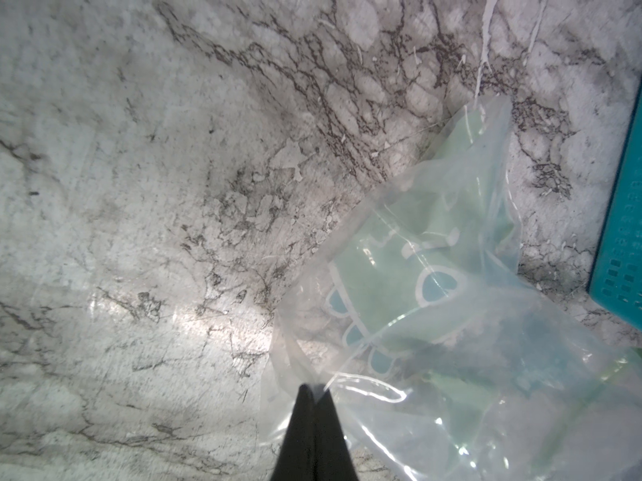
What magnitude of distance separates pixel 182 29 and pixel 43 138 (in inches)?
2.93

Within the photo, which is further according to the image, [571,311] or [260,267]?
[571,311]

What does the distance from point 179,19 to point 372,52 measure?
101mm

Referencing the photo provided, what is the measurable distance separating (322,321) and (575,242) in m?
0.286

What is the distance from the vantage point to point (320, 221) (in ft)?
0.562

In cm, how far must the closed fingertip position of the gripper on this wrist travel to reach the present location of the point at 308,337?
9.3

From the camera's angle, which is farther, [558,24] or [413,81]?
[558,24]

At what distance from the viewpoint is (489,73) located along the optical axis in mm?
196

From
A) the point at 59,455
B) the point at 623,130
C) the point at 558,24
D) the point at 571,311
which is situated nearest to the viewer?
the point at 59,455

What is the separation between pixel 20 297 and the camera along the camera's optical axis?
11.9 centimetres

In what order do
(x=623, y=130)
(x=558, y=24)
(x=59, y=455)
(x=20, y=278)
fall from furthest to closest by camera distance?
(x=623, y=130)
(x=558, y=24)
(x=59, y=455)
(x=20, y=278)

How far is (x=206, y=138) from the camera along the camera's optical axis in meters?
0.134

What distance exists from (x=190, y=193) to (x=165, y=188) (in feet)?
0.039

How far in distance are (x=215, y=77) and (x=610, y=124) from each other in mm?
349

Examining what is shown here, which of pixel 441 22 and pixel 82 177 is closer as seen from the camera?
pixel 82 177

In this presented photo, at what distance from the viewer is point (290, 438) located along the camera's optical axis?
6.7 centimetres

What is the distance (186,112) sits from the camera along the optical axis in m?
0.128

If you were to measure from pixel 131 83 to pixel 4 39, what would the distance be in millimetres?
41

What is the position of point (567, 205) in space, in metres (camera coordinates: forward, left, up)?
(0.270, -0.235, 0.032)

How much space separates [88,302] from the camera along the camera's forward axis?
5.13 inches

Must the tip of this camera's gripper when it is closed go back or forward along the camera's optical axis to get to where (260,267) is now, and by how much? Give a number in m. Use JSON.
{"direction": "forward", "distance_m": 0.069}

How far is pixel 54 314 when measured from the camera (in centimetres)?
12.6

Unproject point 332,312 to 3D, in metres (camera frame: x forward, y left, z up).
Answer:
(0.189, -0.007, -0.048)

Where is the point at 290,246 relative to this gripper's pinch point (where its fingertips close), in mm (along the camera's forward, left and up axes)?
(73, 15, 48)

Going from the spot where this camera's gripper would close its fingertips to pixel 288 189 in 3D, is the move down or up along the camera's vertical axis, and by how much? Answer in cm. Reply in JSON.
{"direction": "up", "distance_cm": 8.0}

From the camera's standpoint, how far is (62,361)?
0.432 feet

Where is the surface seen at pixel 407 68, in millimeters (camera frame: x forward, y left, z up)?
(170, -52, 99)
